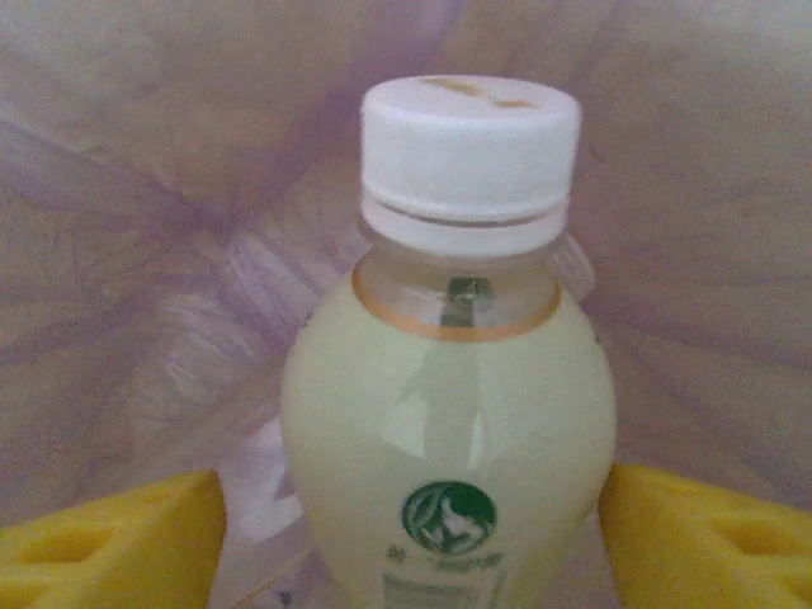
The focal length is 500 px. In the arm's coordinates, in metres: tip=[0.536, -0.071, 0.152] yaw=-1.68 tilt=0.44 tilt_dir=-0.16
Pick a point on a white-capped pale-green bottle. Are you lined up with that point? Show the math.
White-capped pale-green bottle: at (451, 419)
Going straight down, the gripper lands at: (413, 492)
Offset right in the picture ≈ 0.006 m
Offset up in the picture ≈ 0.019 m
Picture right, in the arm's axes = (cos(yaw), sin(yaw)) = (cos(-1.68), sin(-1.68)) = (-0.109, -0.994)
Picture up, in the arm's axes = (-sin(yaw), cos(yaw)) = (0.994, -0.109)
Move = offset right × picture right + offset up × picture up = 0.006 × (-0.109, -0.994) + 0.019 × (0.994, -0.109) = (0.018, -0.008) m
Goal = tip + move = (0.536, -0.071) + (0.018, -0.008) = (0.554, -0.079) m
Distance to move = √(0.018² + (-0.008)²) = 0.01970 m
Lined up (within 0.02 m)? 0.01970 < 0.02, so yes
